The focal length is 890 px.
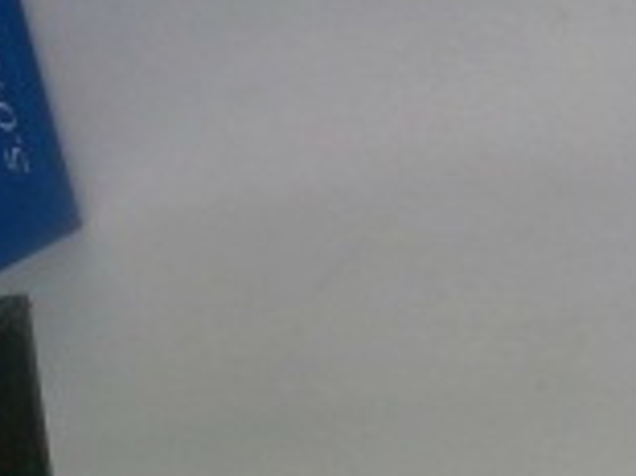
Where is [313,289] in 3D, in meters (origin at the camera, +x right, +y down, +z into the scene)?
(-0.001, 0.014, 0.242)

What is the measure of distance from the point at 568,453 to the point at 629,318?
0.139 feet

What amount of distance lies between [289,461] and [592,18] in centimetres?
14.5

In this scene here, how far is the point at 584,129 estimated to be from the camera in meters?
0.225

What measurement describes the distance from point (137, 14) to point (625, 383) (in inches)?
6.37

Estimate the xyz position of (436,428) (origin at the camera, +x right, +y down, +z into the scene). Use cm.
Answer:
(3.3, 5.4, 24.7)

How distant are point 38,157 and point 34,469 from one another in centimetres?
13.4

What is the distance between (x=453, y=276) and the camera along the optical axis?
0.778 ft

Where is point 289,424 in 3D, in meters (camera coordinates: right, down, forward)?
(-0.008, 0.053, 0.251)

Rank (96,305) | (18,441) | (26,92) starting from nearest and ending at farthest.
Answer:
(18,441), (26,92), (96,305)

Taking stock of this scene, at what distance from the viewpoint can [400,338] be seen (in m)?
0.242

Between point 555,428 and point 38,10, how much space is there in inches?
6.97

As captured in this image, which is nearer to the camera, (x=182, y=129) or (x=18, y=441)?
(x=18, y=441)

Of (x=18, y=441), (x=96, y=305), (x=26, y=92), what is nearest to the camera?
(x=18, y=441)

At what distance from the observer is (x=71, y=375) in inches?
10.04

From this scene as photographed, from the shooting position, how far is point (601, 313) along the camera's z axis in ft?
0.772

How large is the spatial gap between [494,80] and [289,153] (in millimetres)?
56

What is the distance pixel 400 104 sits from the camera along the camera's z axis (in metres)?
0.229

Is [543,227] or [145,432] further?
[145,432]

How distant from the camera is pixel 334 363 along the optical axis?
24.6cm

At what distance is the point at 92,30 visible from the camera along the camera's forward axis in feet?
0.764

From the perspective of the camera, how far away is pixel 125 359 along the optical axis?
0.827ft
